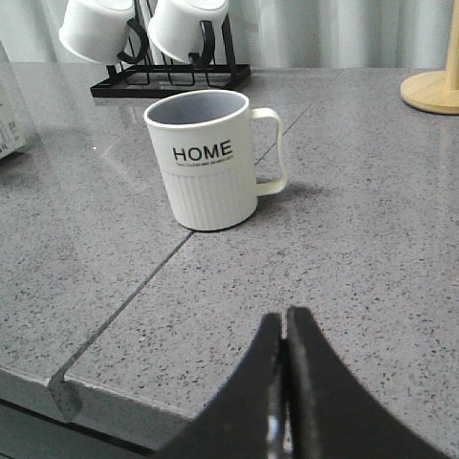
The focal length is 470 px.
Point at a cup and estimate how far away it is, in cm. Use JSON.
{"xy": [199, 128], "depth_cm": 34.1}
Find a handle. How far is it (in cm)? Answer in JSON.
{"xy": [273, 186], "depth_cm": 42.0}
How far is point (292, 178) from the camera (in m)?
0.46
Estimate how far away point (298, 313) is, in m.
0.11
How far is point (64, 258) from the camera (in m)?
0.38
